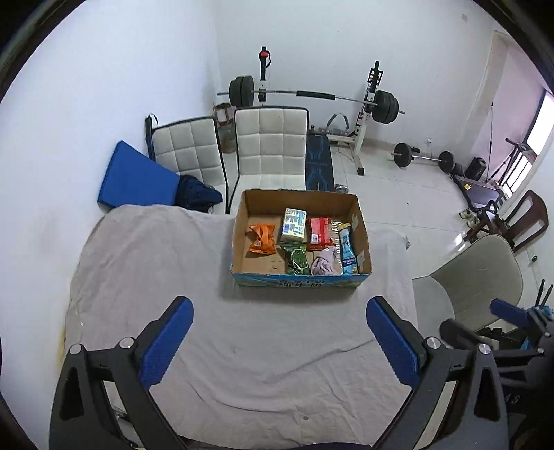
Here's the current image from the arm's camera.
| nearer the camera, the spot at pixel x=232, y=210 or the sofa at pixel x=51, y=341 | Not in frame |
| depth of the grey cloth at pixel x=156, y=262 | 56.4 centimeters |
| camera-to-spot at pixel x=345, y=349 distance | 45.3 centimeters |
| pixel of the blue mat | x=135, y=176 |
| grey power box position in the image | Can't see any grey power box |
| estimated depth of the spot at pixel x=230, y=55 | 142.2 centimeters |
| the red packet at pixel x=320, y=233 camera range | 59.3 centimeters |
